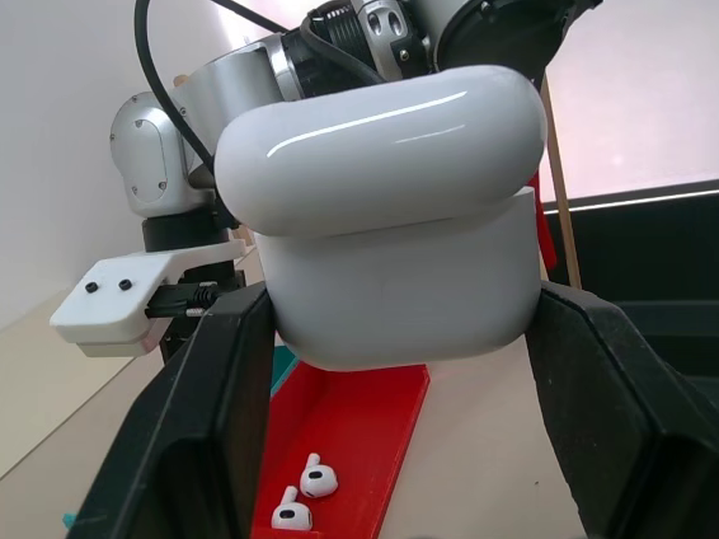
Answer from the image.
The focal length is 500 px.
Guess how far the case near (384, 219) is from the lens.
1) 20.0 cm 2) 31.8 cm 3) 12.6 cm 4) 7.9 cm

4) 7.9 cm

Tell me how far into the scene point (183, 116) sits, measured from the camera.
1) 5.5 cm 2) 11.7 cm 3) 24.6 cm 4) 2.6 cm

3) 24.6 cm

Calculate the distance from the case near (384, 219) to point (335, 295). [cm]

1.7 cm

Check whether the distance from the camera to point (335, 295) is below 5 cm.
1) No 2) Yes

1) No

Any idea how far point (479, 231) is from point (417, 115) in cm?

2.3 cm

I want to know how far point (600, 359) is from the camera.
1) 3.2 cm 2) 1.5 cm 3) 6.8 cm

3) 6.8 cm

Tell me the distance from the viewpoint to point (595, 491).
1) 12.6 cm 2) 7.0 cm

2) 7.0 cm

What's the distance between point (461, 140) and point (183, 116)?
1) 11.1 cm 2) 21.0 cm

2) 21.0 cm

